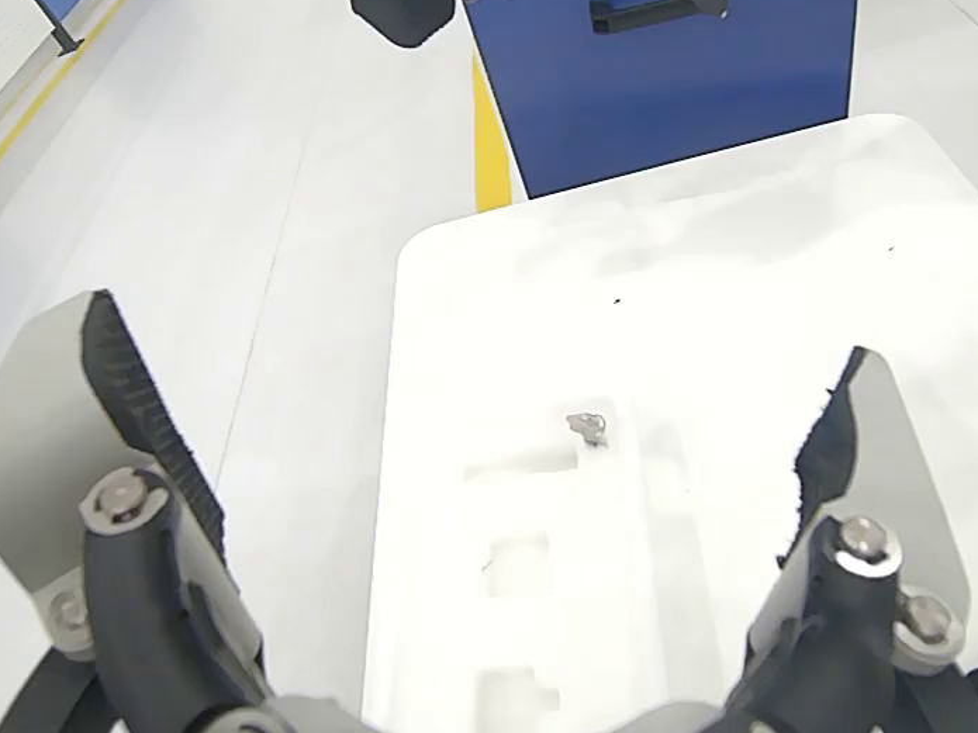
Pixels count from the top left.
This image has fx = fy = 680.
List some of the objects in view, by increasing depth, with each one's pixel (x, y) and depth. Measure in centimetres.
1. small metal part: [929, 636]; 7.7 cm
2. small metal part: [123, 500]; 8.2 cm

